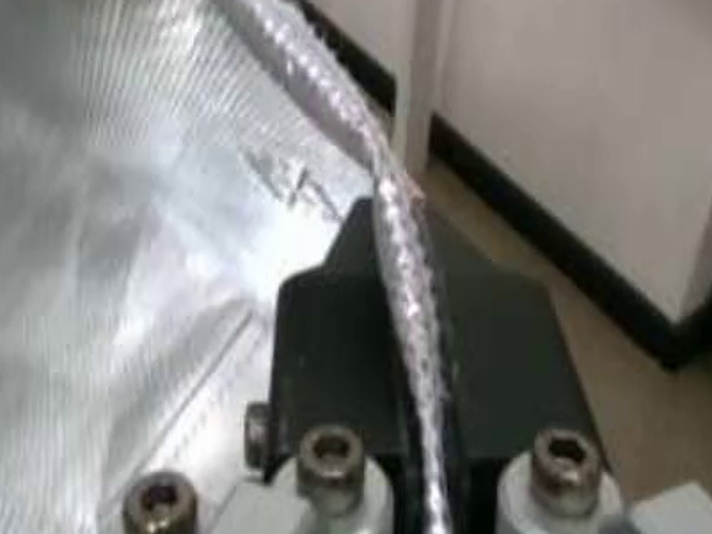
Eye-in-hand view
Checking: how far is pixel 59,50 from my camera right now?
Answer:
approximately 6.5 in
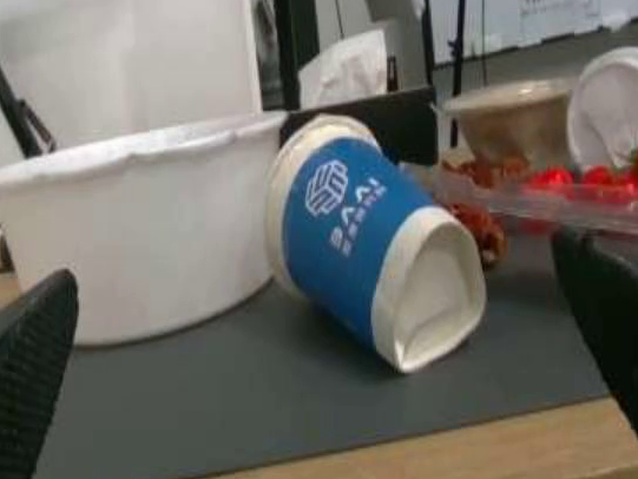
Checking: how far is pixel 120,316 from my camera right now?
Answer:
approximately 13.7 in
